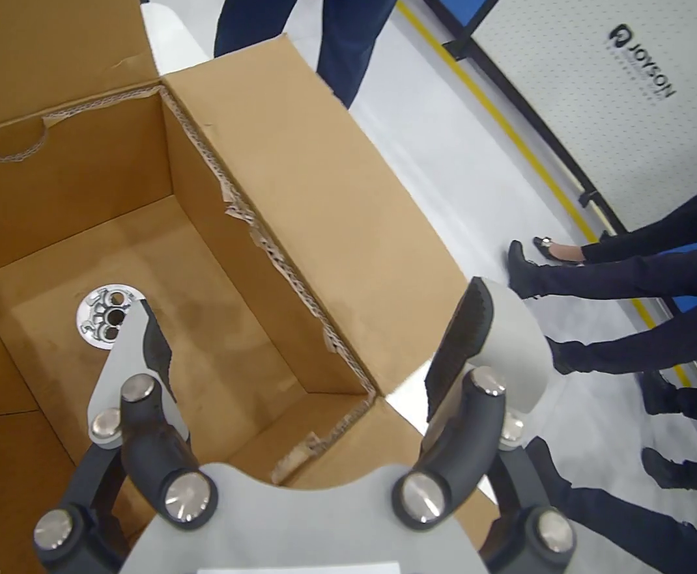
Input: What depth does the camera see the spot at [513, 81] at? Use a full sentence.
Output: The distance between the lens and the spot at [513, 81] is 173 centimeters.
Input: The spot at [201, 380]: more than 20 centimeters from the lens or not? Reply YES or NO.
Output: YES.
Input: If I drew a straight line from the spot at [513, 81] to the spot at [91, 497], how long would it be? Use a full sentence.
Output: The actual distance between the spot at [513, 81] and the spot at [91, 497] is close to 230 centimeters.
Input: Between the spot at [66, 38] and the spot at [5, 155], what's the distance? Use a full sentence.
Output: The distance of the spot at [66, 38] from the spot at [5, 155] is about 9 centimeters.
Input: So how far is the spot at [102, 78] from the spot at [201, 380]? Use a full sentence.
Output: As the crow flies, the spot at [102, 78] to the spot at [201, 380] is 27 centimeters.
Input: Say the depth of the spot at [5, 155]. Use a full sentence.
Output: The scene depth at the spot at [5, 155] is 18 centimeters.
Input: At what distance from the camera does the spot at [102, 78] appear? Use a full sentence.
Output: As far as I can tell, the spot at [102, 78] is 19 centimeters from the camera.
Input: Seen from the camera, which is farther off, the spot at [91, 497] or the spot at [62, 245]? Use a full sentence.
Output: Between the spot at [91, 497] and the spot at [62, 245], the more distant from the lens is the spot at [62, 245].
